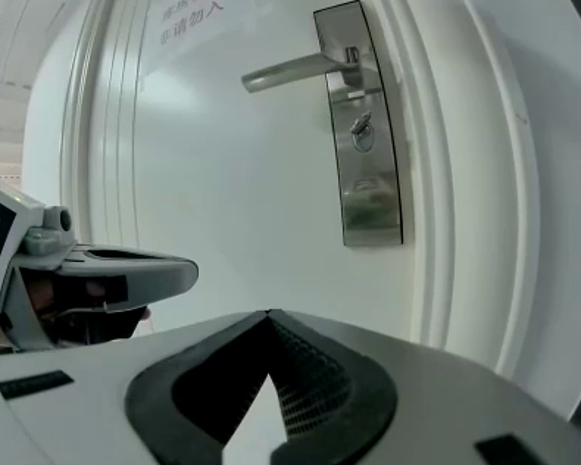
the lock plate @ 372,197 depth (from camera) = 241 millimeters.
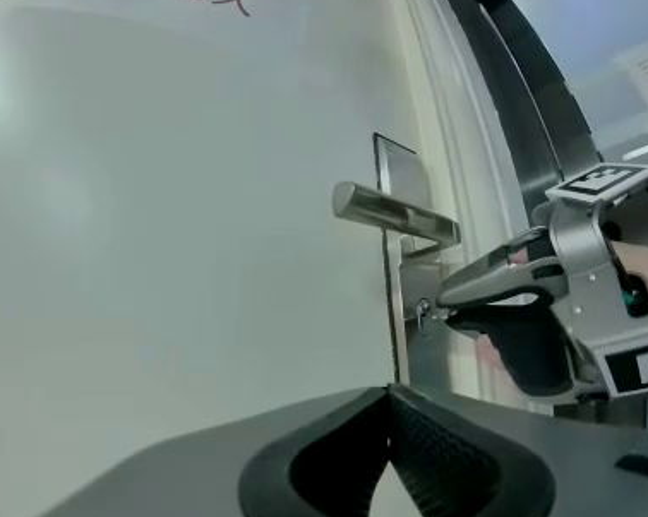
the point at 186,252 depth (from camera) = 159 millimeters.
